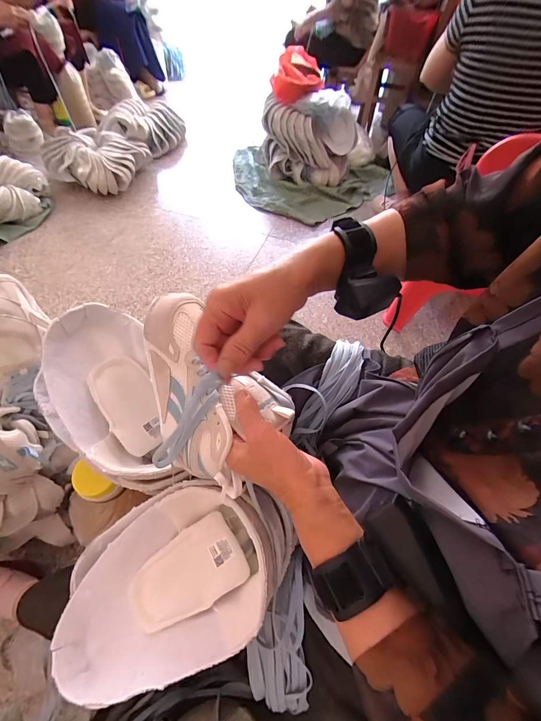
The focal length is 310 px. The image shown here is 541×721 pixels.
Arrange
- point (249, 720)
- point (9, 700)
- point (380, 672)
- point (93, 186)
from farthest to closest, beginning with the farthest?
point (93, 186)
point (9, 700)
point (249, 720)
point (380, 672)

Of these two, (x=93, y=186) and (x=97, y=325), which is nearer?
(x=97, y=325)

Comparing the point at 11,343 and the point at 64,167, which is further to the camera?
the point at 64,167

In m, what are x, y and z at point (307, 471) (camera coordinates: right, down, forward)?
(0.032, 0.094, 0.262)

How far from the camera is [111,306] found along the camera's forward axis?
3.505 feet

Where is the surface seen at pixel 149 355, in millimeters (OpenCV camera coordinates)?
(-133, -6, 339)

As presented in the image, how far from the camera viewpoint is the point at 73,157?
140.2cm

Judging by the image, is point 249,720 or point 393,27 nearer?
point 249,720

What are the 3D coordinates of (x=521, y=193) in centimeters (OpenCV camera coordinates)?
(20.7, -13.8, 25.6)

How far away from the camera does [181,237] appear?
4.249 feet

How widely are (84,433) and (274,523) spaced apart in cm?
23.1

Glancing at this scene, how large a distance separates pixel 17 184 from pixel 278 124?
1174 millimetres

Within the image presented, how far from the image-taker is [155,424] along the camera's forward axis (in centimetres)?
39.2

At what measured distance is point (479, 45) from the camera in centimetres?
87.3

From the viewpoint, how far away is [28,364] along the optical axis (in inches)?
19.44

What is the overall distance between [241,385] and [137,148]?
1.745 meters

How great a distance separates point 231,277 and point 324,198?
2.170 feet

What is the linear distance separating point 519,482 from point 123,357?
0.409 meters

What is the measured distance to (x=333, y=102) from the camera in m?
1.385

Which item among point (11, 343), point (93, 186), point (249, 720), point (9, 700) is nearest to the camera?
point (249, 720)

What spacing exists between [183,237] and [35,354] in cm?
94.5

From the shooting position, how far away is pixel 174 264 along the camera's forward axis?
3.891ft

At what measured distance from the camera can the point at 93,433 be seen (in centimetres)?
35.1
